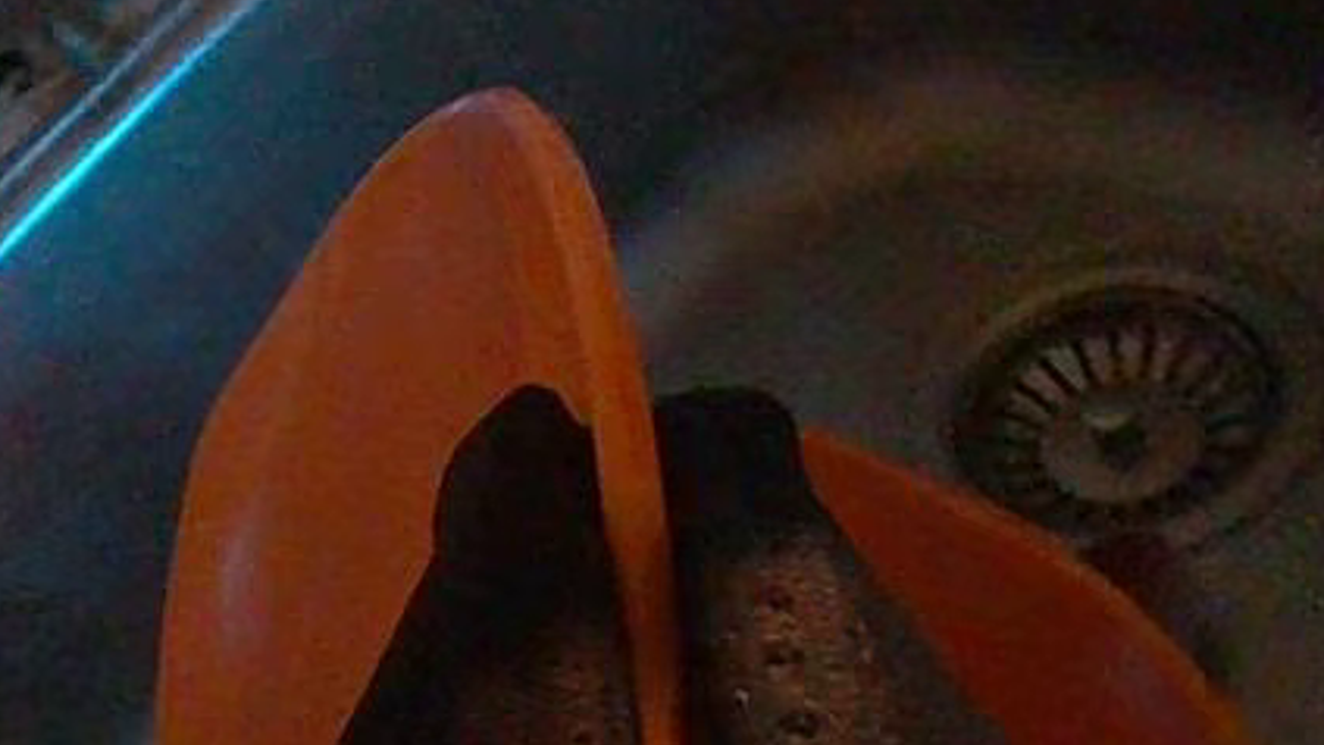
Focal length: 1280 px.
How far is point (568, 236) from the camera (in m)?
0.097
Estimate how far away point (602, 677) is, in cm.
6.6
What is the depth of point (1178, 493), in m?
0.340
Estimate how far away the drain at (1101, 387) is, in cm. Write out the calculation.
Real size ≈ 7.5 cm
Edges: (1047, 306), (1186, 515)
Size in pixels = √((1186 − 1047)² + (515 − 306)²) = 251 px
Distance = focal length × real size / size in pixels = 1280 × 7.5 / 251 = 38.2 cm
